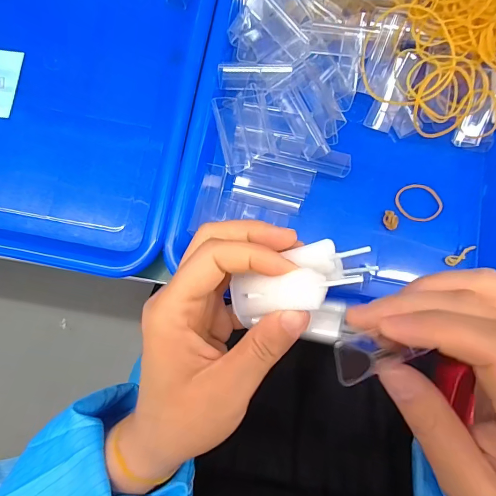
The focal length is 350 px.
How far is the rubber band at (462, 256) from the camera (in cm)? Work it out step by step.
Edge pixels: (443, 262), (476, 247)
Physical span ≈ 2.7 cm
Span in pixels = √((476 − 443)² + (262 − 247)²) = 36 px
Distance = focal length × physical span / span in pixels = 350 × 2.7 / 36 = 26.3 cm
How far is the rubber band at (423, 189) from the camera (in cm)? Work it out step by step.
Edge pixels: (394, 202), (443, 203)
Physical span ≈ 3.8 cm
Span in pixels = √((443 − 394)² + (203 − 202)²) = 49 px
Distance = focal length × physical span / span in pixels = 350 × 3.8 / 49 = 27.1 cm
